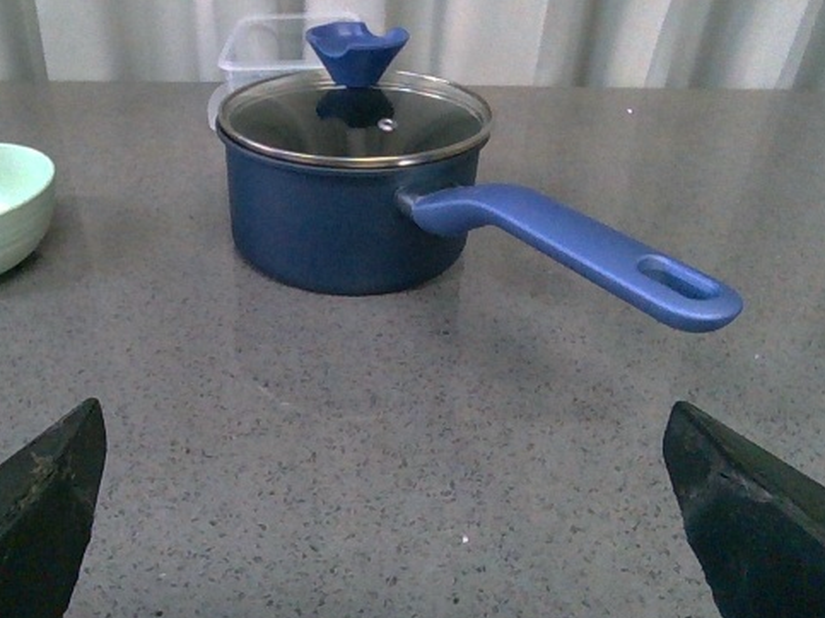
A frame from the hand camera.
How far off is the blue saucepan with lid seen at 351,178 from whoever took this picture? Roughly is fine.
363 millimeters

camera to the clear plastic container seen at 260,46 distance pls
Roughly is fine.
780 millimeters

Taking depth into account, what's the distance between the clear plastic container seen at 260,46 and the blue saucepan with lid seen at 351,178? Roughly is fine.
472 millimeters

